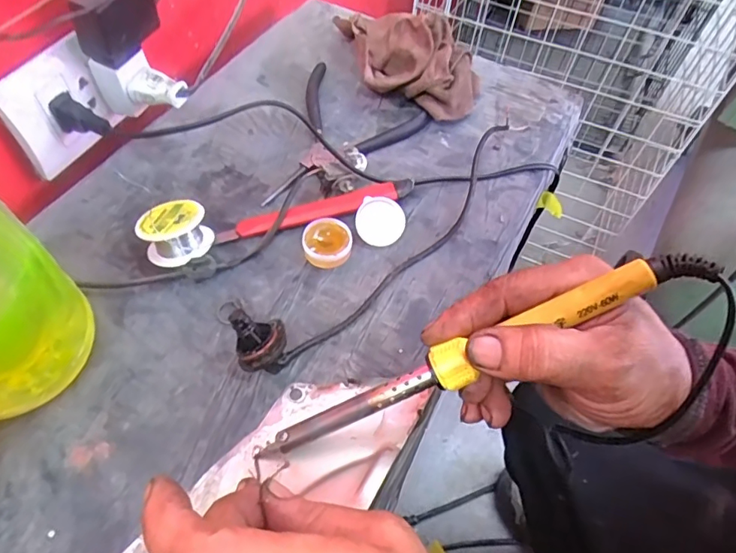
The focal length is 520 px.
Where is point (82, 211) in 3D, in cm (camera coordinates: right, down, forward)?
(-20.1, -4.6, 36.6)

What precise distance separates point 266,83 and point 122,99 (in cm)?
12.3

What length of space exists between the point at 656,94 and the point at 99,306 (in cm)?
115.8

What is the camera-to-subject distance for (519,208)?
1.270 feet

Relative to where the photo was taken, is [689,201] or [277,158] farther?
[689,201]

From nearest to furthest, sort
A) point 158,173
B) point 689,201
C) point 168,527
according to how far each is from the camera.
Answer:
point 168,527 → point 158,173 → point 689,201

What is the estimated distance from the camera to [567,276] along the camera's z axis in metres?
0.25

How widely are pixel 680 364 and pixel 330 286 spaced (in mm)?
203

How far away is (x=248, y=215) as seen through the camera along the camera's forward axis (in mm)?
376

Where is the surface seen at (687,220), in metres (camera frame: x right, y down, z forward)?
(0.479, -0.084, 0.779)

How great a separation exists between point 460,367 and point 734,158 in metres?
0.77

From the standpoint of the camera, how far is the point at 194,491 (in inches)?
10.87

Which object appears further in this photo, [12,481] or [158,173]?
[158,173]

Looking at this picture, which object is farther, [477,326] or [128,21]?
[128,21]

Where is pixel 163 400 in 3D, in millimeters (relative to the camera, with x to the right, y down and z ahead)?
(-119, 72, 302)

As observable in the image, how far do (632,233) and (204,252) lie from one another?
1.04 m

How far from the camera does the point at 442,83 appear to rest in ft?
1.38

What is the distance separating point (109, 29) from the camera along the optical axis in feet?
1.10

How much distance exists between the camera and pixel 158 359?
316 millimetres

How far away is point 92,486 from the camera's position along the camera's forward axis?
27.7cm

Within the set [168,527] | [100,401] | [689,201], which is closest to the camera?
[168,527]

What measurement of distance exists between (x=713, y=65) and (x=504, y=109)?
0.65 metres

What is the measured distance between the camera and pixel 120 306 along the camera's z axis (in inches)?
13.07
